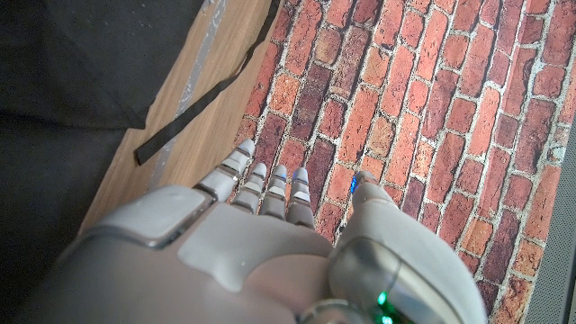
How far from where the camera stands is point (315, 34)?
1.702ft

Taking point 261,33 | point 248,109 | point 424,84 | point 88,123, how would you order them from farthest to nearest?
point 424,84, point 248,109, point 261,33, point 88,123

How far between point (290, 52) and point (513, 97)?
63.2cm

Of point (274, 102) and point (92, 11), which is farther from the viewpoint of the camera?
point (274, 102)

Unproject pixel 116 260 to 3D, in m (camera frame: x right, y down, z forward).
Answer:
(-0.043, 0.021, 0.050)

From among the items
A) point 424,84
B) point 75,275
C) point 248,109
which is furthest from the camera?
point 424,84

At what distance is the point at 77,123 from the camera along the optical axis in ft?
0.317

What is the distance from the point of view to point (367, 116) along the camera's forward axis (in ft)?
1.716

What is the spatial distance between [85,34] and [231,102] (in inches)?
10.81

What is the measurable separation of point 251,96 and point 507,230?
75.4 centimetres

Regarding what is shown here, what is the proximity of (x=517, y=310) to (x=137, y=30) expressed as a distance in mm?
925

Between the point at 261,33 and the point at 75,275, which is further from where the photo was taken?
the point at 261,33

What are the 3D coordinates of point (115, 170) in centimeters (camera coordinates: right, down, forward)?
(-13.9, 0.1, 15.8)

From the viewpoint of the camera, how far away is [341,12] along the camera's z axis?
52.5 cm

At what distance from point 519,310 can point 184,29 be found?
36.06 inches

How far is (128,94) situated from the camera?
125 mm

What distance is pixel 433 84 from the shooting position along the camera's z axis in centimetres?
55.3

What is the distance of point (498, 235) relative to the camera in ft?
1.771

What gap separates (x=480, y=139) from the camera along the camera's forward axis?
0.546m

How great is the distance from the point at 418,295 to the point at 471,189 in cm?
67.4

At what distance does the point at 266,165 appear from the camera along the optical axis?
502 mm

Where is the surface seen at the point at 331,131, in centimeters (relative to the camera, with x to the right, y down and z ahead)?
(10.3, -8.8, 51.6)

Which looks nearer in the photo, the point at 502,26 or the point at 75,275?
the point at 75,275
